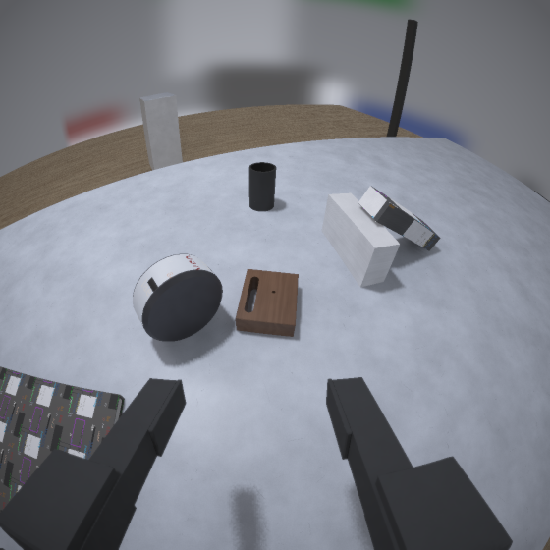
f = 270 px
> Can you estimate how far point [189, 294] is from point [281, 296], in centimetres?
10.0 cm
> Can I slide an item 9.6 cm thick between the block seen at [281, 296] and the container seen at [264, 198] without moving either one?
yep
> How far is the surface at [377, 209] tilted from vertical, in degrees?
27 degrees
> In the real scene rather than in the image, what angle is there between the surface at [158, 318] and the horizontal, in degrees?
90 degrees
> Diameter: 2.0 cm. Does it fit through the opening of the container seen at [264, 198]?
yep
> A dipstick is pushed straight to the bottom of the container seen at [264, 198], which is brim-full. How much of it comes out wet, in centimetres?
6.7 cm
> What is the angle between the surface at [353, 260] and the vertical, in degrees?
0 degrees
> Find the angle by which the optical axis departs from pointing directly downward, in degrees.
45 degrees
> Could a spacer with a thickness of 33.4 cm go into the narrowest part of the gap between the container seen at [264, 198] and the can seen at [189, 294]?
nope
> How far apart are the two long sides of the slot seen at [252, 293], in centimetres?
1.0 cm
